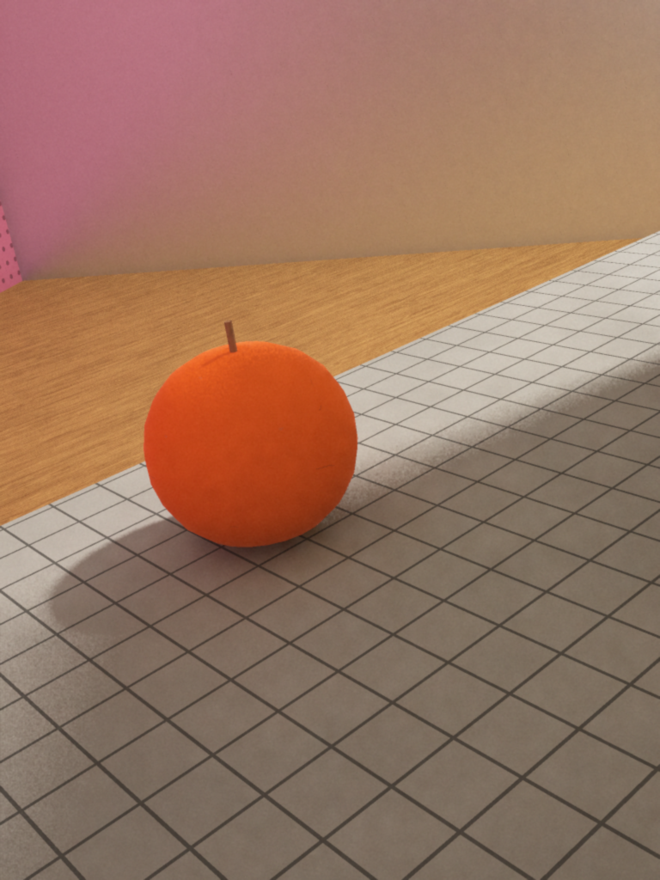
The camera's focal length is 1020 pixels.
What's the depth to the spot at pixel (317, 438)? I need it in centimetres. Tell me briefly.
31.3 cm or so.
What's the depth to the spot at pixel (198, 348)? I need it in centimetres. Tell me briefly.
278.5 cm or so.
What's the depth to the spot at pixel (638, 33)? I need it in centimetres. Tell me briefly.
291.8 cm or so.
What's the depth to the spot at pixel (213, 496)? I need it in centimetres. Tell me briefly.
31.0 cm or so.
